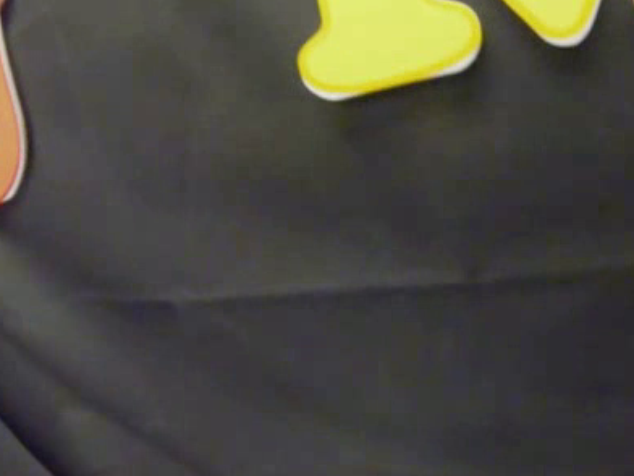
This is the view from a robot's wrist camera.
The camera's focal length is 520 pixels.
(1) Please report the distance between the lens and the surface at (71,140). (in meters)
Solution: Around 0.463m
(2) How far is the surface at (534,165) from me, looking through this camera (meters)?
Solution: Around 0.304m
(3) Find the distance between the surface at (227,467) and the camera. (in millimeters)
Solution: Around 666mm
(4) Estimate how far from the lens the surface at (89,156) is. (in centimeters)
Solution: Around 46.2cm
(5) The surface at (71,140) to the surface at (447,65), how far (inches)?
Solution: Around 14.4in
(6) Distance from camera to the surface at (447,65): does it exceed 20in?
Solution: No
